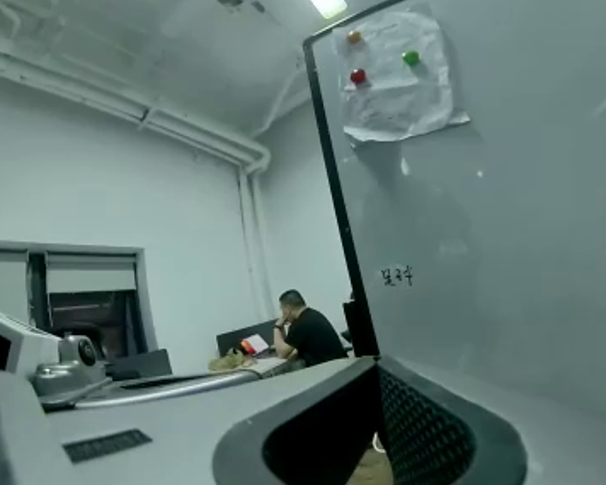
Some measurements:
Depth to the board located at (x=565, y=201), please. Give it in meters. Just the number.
0.229

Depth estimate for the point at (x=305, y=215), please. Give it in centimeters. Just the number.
272.5

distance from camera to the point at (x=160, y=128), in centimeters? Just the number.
221.3

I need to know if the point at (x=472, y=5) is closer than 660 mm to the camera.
Yep.

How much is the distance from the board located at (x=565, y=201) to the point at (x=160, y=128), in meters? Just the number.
2.761

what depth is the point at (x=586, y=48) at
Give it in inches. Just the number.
7.4

